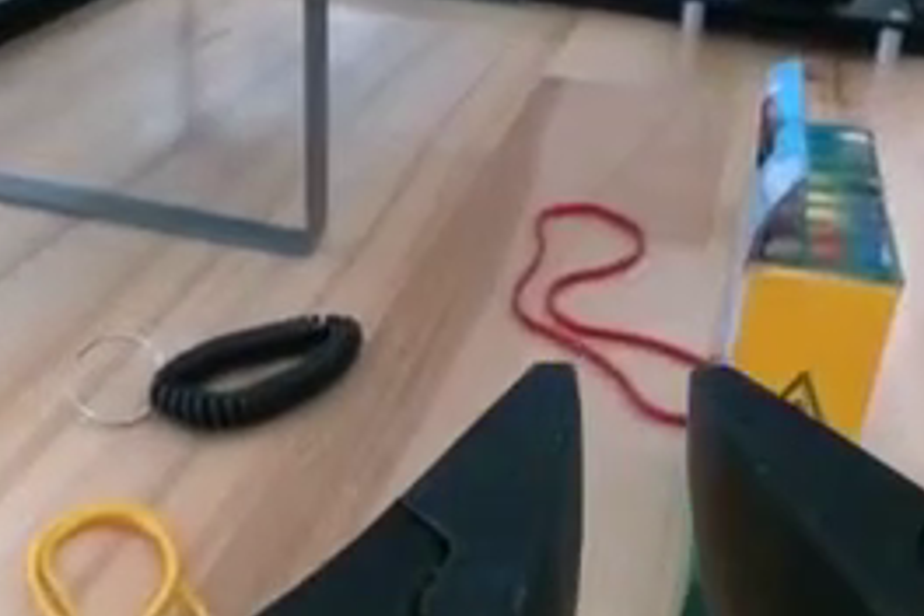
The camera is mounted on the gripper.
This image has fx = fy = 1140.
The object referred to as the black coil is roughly 57 millimeters long.
